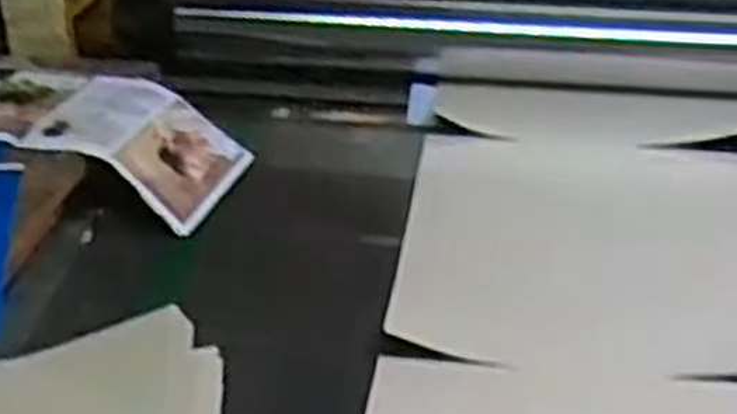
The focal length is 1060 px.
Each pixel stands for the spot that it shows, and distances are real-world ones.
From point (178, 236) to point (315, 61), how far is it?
0.523 m

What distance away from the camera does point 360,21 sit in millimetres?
1533

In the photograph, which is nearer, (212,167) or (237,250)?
(237,250)

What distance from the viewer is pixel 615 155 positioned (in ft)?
4.333

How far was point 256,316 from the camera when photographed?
3.040 feet

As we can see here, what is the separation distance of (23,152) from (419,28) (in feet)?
2.114

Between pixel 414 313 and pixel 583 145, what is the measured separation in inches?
18.01

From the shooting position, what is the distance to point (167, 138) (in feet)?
3.919

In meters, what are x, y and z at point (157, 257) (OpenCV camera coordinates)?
(-0.220, 0.053, 1.116)

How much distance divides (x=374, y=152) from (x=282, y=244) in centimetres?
31.9

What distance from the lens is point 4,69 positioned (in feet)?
4.223

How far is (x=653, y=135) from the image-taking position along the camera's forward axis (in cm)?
139.8

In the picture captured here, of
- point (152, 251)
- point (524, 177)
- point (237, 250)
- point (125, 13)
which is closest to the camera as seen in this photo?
point (237, 250)

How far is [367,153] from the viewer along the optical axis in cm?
128.4

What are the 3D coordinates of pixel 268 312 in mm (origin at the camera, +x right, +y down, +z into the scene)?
(-88, 93, 934)

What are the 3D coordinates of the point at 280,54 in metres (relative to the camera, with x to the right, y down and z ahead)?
(-0.128, -0.222, 1.558)

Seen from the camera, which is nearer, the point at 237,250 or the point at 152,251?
the point at 237,250

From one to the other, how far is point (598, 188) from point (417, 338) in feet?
1.231

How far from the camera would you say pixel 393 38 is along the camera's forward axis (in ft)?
5.091

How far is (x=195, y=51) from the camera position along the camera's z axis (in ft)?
4.991

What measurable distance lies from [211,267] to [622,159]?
56.5 cm

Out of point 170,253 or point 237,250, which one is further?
point 170,253

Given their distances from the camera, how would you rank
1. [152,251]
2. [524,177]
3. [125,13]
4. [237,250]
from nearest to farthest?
[237,250], [152,251], [524,177], [125,13]
